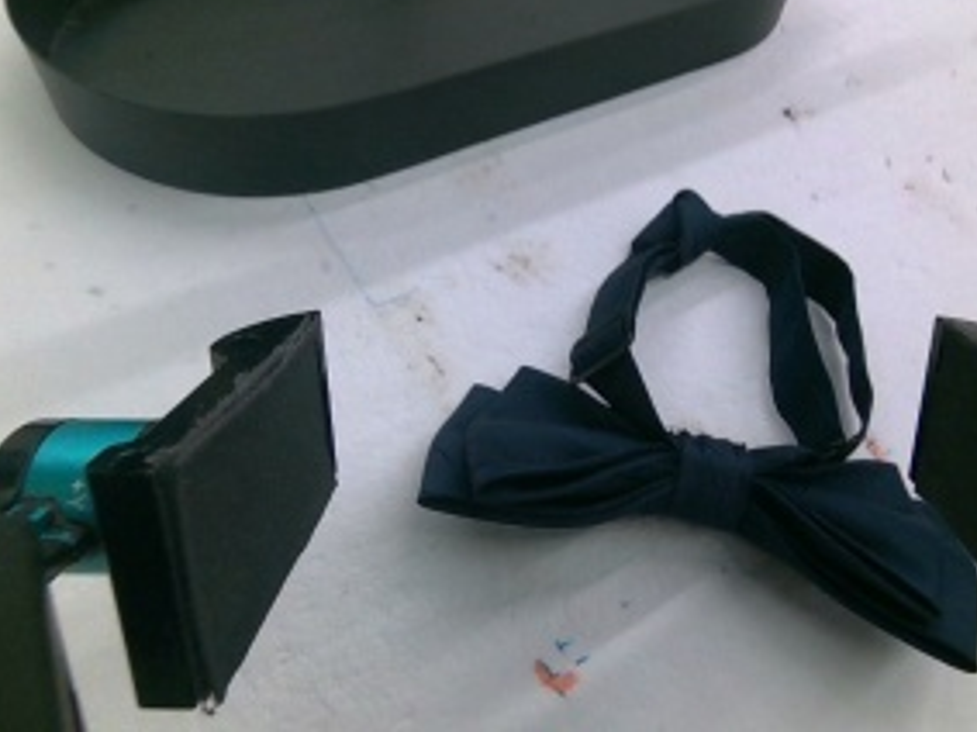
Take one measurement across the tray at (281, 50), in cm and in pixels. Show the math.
Real span ≈ 25.3 cm
Edges: (29, 50), (743, 50)
Apparent span = 743 - 29 = 714 px
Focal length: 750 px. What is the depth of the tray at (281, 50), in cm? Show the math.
Distance = focal length × real span / apparent span = 750 × 25.3 / 714 = 26.6 cm
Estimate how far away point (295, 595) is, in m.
0.16
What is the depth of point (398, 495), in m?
0.18
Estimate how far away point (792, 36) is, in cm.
31.3
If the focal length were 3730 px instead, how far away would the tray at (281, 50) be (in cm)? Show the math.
Distance = focal length × real span / apparent span = 3730 × 25.3 / 714 = 132.2 cm
